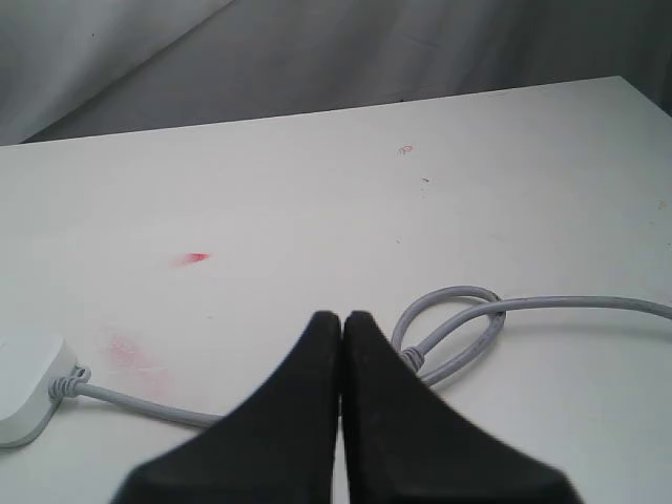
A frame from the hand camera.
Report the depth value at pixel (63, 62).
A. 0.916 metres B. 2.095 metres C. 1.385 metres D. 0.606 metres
A
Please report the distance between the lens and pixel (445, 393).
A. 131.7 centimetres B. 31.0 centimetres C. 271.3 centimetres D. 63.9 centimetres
B
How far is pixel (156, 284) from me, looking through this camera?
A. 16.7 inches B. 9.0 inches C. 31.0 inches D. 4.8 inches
A
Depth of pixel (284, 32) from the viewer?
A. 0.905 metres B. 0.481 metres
A
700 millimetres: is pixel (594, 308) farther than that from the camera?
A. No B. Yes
A
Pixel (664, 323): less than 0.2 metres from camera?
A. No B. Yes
A
